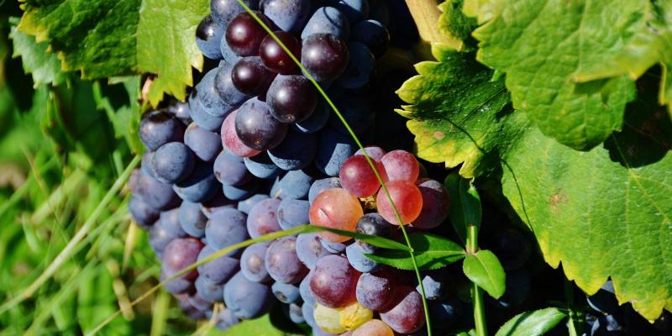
**Any idea how far the ripening grape at column 335, row 212 is from the dark purple grape at column 259, row 126? Write numbers in words.**
three centimetres

**What's the length of the vector from the surface at column 102, row 6 to the surface at column 559, row 214? Write numbers in words.**
sixteen centimetres

**How far apart, point to point, are the surface at column 324, row 210 and the surface at column 172, row 241? Write numbers in words.**
nine centimetres

**Tell me the distance from the camera to the dark purple grape at column 259, row 126. Write numbers in words.**
thirty-one centimetres

**Compute the depth of the ripening grape at column 335, row 212 in camera coordinates. Write numbers in words.**
thirty-one centimetres

**From where the camera stands, is the surface at column 172, row 241 or the surface at column 559, row 214 closer?**
the surface at column 559, row 214

**Quick one: depth of the surface at column 324, row 210? Write numbers in words.**
thirty-one centimetres

**Is the surface at column 102, row 6 nearer than 50 centimetres to the camera or not? Write 1 for yes and 0 for no.**
1

